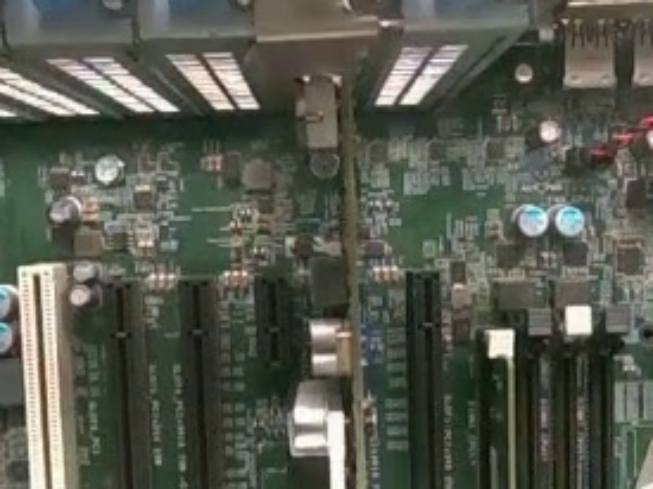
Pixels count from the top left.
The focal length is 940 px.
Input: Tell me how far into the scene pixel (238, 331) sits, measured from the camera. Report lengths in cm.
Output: That's 25.7 centimeters.
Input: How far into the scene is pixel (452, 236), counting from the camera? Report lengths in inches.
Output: It's about 10.1 inches away.
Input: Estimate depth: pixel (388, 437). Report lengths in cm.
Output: Close to 25.7 centimeters.
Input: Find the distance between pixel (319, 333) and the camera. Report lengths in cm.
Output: About 19.7 centimeters.
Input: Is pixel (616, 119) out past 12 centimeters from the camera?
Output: yes
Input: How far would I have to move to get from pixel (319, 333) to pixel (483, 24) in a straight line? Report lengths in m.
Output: Roughly 0.077 meters.
